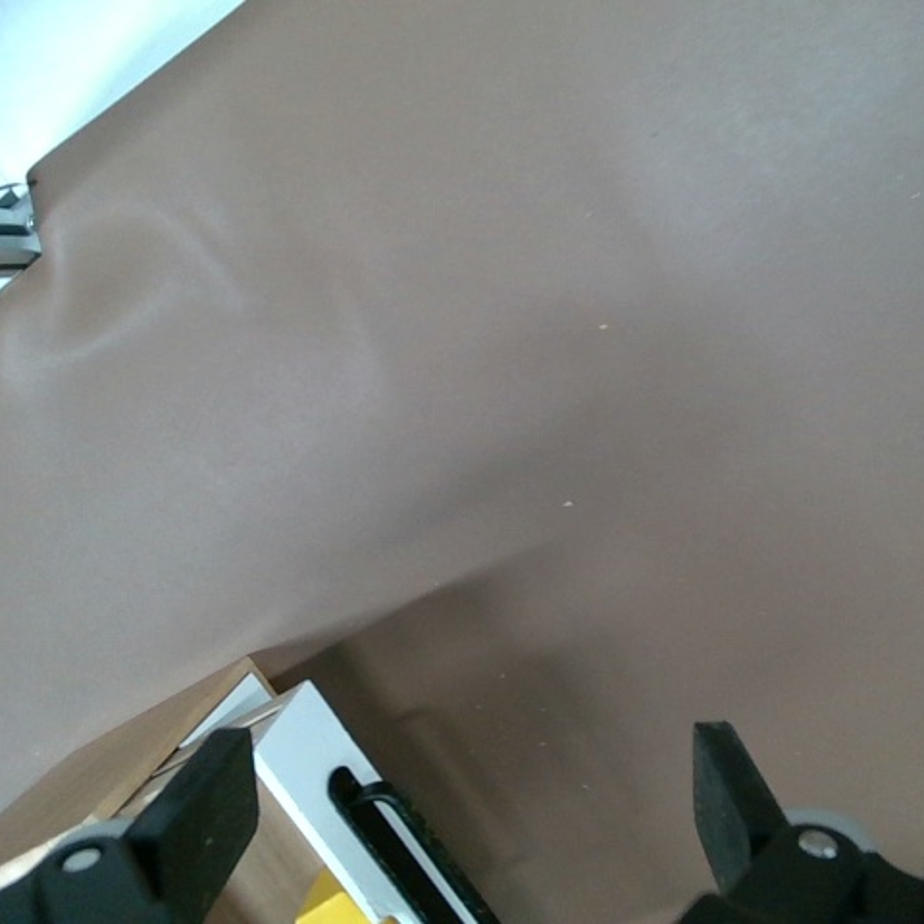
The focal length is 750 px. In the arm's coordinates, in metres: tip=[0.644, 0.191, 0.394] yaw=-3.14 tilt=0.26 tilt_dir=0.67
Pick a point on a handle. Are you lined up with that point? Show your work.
Handle: pixel (410, 855)
Where the gripper would land: (618, 397)
Error right in the picture ≈ -0.117 m
Error up in the picture ≈ -0.282 m
Picture right, in the arm's axes = (cos(yaw), sin(yaw)) = (cos(-3.14), sin(-3.14)) = (-1.000, -0.002)
Picture up, in the arm's axes = (-sin(yaw), cos(yaw)) = (0.002, -1.000)
Move = error right * picture right + error up * picture up = -0.117 * (-1.000, -0.002) + (-0.282) * (0.002, -1.000) = (0.116, 0.282) m
Goal = tip + move = (0.644, 0.191) + (0.116, 0.282) = (0.760, 0.473) m
Distance to move = sqrt(0.116^2 + 0.282^2) = 0.305 m
Lined up (within 0.02 m)? 0.305 >= 0.02, so no
